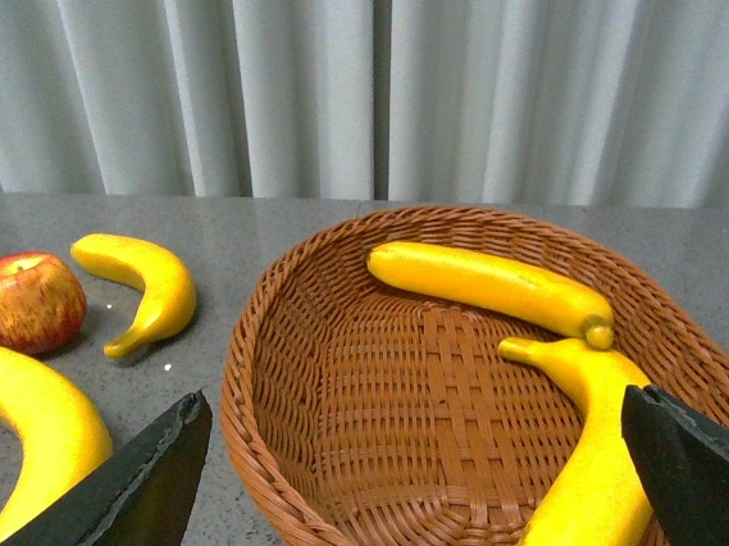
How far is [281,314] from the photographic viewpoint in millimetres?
318

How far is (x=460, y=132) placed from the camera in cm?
63.1

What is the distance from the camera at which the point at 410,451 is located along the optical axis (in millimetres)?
273

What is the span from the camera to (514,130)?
1.970 ft

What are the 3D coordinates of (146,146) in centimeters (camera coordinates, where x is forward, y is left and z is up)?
(64.9, 27.8, 16.1)

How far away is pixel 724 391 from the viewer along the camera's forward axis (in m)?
0.239

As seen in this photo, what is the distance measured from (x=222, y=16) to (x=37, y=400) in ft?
1.560

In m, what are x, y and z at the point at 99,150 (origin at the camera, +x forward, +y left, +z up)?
(0.634, 0.331, 0.153)

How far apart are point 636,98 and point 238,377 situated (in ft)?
1.887

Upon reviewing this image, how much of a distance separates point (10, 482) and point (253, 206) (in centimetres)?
40.0

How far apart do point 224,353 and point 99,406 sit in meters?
0.087

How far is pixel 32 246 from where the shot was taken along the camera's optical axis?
0.524 meters

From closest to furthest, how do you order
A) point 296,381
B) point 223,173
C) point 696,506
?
point 696,506
point 296,381
point 223,173

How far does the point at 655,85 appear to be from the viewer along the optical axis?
58.5 cm

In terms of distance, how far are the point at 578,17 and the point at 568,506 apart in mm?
538

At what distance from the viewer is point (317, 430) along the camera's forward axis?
28.5 centimetres

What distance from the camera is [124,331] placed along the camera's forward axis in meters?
0.389

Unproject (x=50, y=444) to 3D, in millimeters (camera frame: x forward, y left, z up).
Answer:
(239, 151, -82)

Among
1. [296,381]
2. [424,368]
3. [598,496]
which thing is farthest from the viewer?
[424,368]

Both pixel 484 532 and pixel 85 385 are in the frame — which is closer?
pixel 484 532

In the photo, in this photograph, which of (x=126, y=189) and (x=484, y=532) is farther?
(x=126, y=189)

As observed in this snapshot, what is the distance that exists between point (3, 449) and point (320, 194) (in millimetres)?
463
